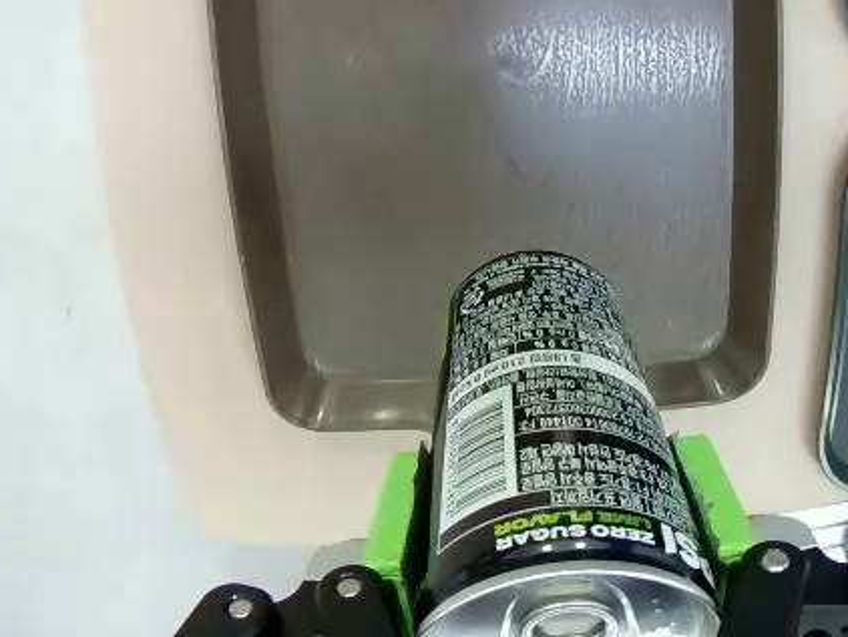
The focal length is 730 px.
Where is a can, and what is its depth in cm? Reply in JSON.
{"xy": [569, 597], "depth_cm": 9.9}
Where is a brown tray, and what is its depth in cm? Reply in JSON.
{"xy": [475, 69], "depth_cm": 36.4}
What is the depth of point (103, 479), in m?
1.38
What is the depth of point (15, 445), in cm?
133.6
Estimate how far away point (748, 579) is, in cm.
10.0
